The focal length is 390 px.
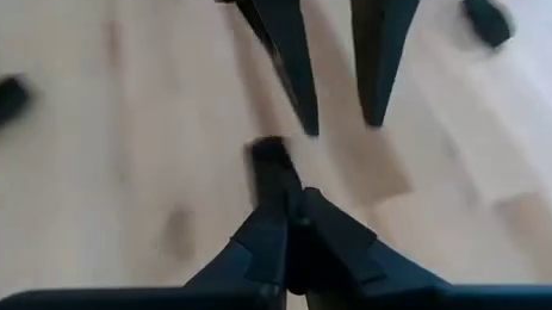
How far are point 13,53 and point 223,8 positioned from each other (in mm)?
174

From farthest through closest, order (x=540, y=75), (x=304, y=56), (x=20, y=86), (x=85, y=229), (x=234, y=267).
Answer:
1. (x=540, y=75)
2. (x=20, y=86)
3. (x=85, y=229)
4. (x=304, y=56)
5. (x=234, y=267)

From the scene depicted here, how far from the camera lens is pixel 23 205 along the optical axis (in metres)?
0.235

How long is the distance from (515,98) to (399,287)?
0.297 m

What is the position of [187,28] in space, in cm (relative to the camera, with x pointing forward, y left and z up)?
(31.9, 7.4, 10.7)

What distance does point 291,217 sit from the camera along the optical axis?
87mm

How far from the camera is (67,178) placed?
9.69 inches

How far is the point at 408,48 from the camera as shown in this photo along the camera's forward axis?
1.049ft

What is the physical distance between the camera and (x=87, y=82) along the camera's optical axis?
28.5 centimetres

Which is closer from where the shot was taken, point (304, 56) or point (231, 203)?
point (304, 56)

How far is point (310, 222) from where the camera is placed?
8.5 cm

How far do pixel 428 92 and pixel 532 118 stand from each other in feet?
0.247

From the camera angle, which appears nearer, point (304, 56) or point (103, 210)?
point (304, 56)

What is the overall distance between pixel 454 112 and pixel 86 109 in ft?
0.883

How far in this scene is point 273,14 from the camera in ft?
0.469

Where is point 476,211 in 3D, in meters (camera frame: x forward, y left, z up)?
(0.251, -0.126, -0.036)

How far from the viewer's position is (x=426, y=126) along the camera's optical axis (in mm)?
281
